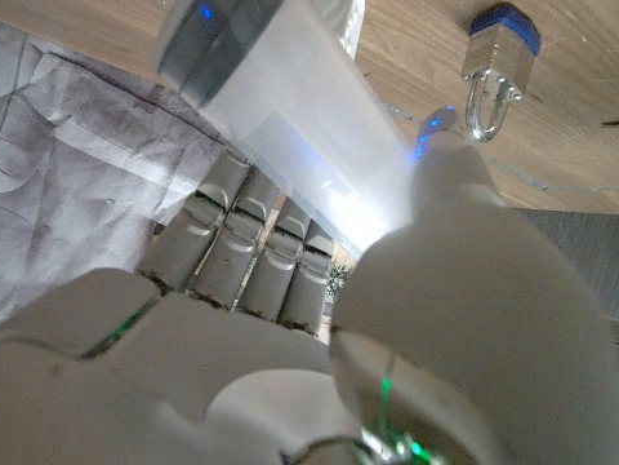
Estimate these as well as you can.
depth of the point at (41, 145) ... 40 centimeters
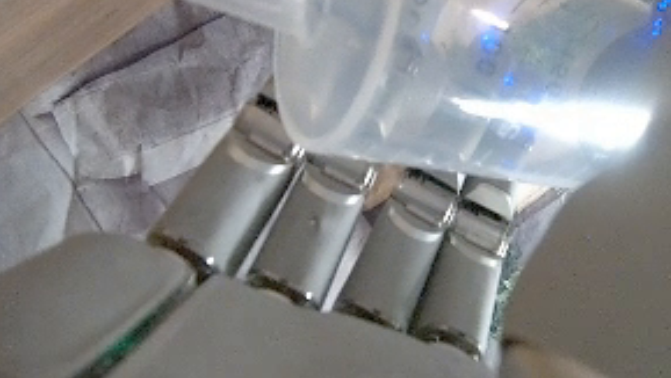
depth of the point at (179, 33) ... 56 centimeters
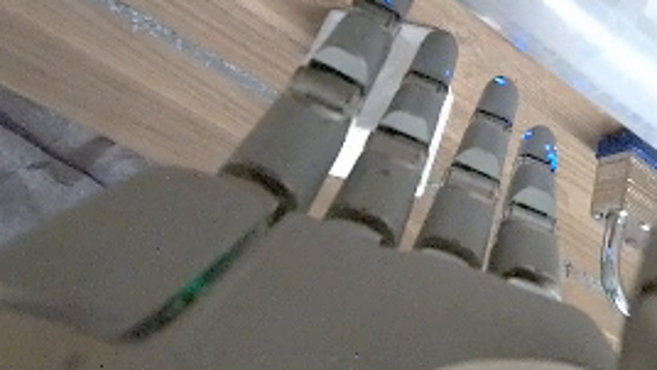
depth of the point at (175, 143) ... 51 centimeters
